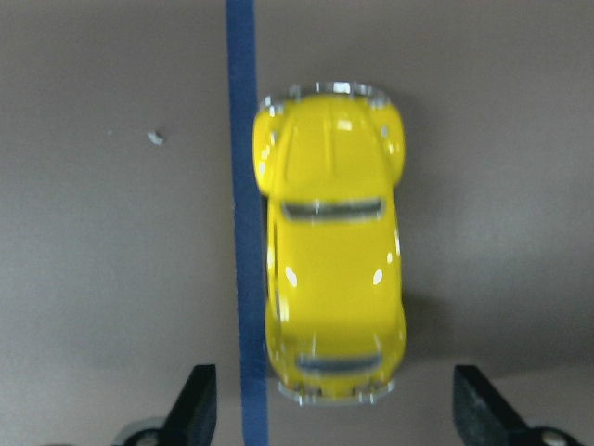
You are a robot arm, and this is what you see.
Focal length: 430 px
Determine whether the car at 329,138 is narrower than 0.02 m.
no
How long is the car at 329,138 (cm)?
10.9 cm
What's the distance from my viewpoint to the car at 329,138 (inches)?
5.1 in
